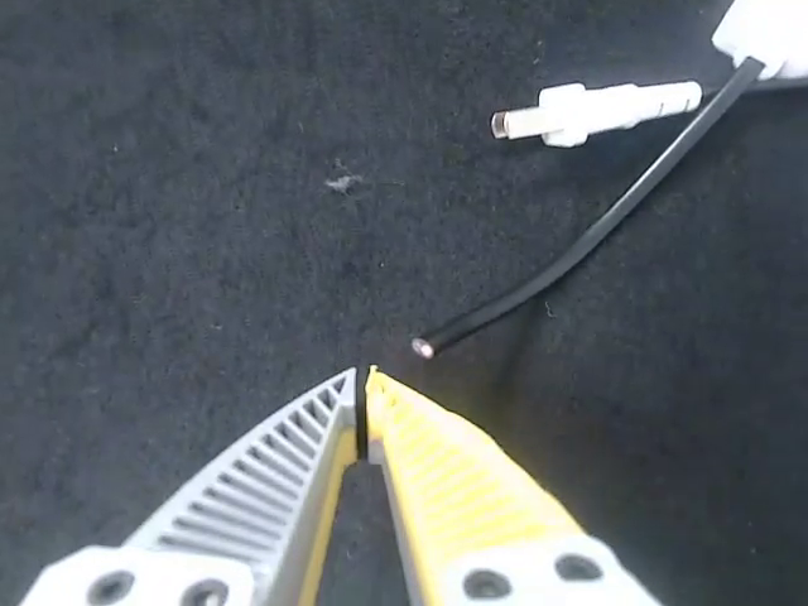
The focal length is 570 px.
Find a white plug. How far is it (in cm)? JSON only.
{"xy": [571, 112], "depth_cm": 14.6}
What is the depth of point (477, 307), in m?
0.15
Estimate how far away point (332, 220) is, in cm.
16.1
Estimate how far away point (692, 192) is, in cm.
15.5
